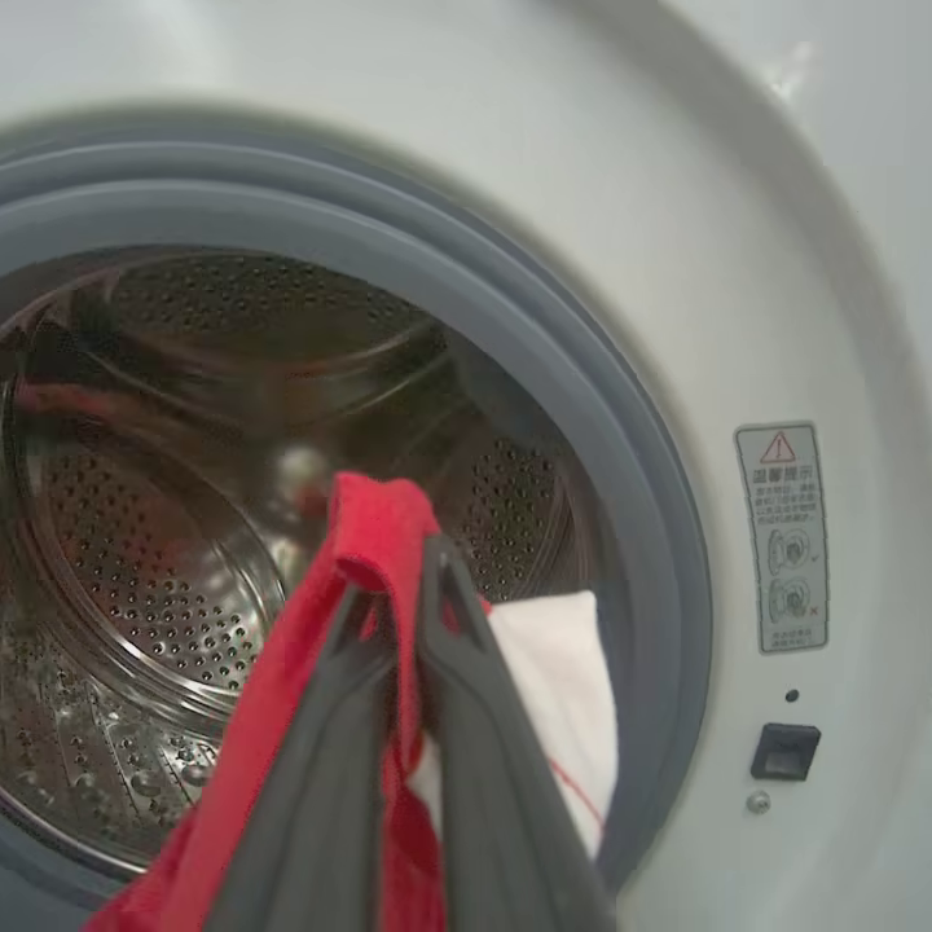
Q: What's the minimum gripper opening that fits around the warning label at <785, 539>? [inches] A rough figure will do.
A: 1 inch.
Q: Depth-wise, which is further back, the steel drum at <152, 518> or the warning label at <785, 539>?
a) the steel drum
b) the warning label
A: a
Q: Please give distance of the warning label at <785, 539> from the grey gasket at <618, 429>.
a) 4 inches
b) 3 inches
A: b
